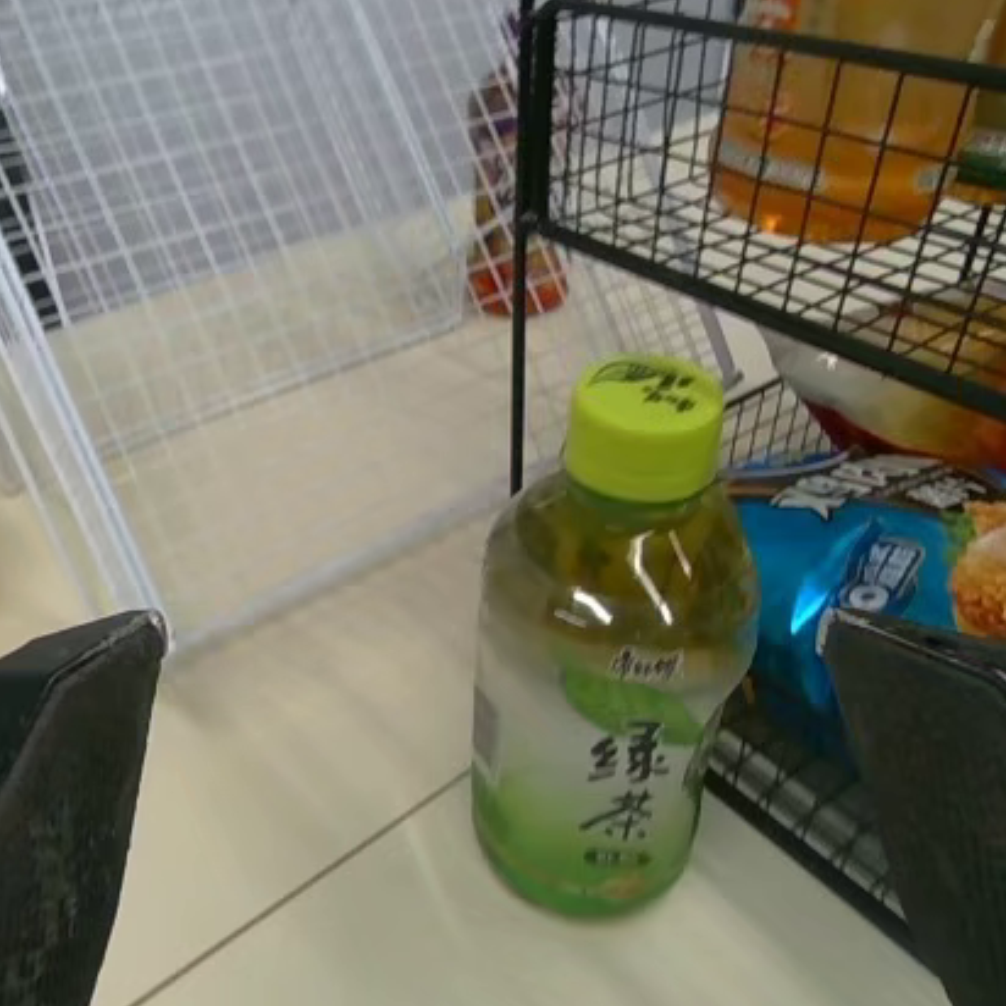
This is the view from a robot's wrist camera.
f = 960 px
How far into the scene is the green tea bottle, counting from the camera, in cm? Reply in plain English.
The photo places the green tea bottle at a depth of 20 centimeters.
From this photo, how wide is the green tea bottle, in cm? Reply in plain English.
The width of the green tea bottle is 6 centimeters.
